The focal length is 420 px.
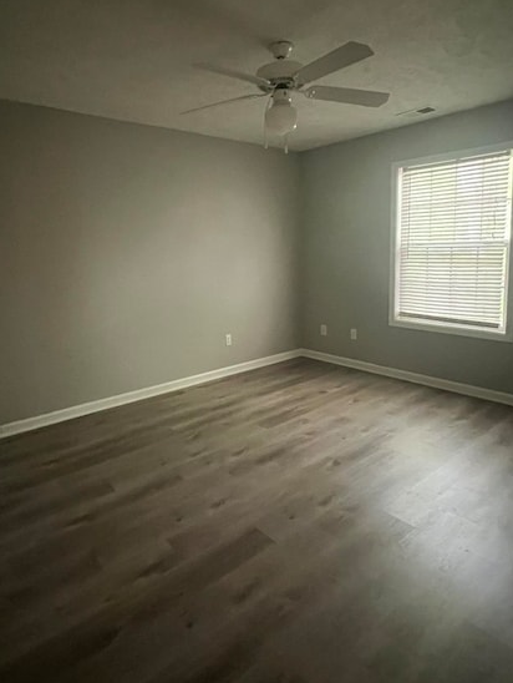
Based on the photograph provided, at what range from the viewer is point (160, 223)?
12.8 ft

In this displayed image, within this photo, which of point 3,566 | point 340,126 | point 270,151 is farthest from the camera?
point 270,151

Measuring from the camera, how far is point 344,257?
4906 mm

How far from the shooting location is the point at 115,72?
2503 mm

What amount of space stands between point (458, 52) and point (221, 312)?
3.03m

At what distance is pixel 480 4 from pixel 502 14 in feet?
0.67

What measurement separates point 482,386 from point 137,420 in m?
3.13

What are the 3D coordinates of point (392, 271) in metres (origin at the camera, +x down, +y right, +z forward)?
(-0.79, 1.44, 4.52)

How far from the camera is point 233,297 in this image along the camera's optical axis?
15.4 feet

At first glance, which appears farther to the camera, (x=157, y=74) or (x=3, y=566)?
(x=157, y=74)

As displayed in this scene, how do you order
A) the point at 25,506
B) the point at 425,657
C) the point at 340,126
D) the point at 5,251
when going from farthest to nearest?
the point at 340,126 > the point at 5,251 > the point at 25,506 > the point at 425,657

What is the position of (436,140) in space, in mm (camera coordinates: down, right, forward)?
(-1951, 1711, 3945)

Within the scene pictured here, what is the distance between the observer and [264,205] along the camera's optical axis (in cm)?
479

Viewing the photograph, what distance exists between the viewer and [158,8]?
1819 millimetres

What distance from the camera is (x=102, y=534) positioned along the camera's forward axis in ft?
7.19

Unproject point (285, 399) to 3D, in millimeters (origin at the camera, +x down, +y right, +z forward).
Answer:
(508, 258, 4026)

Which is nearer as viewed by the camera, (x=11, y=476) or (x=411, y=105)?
(x=11, y=476)

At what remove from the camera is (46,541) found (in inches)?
84.1

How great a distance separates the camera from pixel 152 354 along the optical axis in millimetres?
4090

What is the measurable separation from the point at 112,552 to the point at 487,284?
3680mm

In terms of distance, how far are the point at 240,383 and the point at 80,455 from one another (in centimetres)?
192

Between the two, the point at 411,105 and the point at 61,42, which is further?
the point at 411,105

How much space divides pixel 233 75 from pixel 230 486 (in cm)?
248
